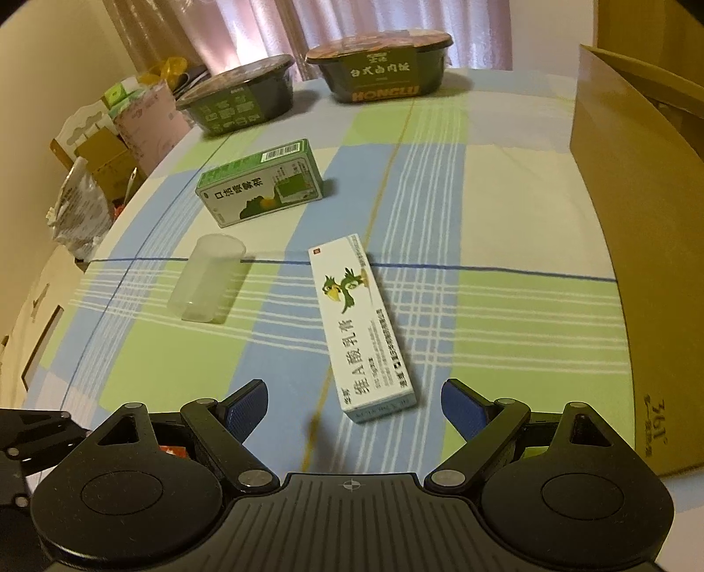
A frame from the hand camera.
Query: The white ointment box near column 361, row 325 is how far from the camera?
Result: 192 mm
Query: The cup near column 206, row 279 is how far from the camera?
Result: 268 mm
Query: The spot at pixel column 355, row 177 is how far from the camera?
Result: 316 mm
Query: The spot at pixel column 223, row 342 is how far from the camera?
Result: 240 mm
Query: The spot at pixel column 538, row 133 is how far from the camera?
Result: 305 mm
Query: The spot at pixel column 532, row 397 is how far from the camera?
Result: 169 mm
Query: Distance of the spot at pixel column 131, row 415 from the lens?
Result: 73 mm
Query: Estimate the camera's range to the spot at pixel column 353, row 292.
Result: 207 mm
